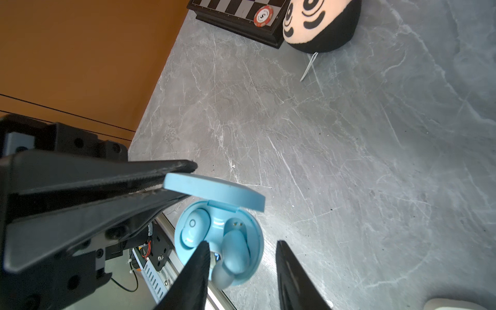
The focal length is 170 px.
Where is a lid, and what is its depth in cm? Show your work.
Location: (210, 188)
Edges: (165, 176), (264, 202)
Size in pixels = √((264 - 165)² + (202 - 176)²) = 102 px
Physical size ≈ 5.2 cm
Depth = focal length · physical size / size in pixels = 170 · 5.2 / 102 = 8.7 cm
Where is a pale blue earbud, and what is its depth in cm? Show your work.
Location: (197, 225)
Edges: (185, 223), (207, 232)
Size in pixels = √((207 - 185)² + (232 - 223)²) = 24 px
Physical size ≈ 1.4 cm
Depth = focal length · physical size / size in pixels = 170 · 1.4 / 24 = 9.9 cm
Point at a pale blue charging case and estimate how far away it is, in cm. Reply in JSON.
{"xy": [228, 196], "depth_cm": 8.0}
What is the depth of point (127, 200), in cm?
8.4
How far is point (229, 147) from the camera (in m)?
0.38
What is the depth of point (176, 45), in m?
0.55
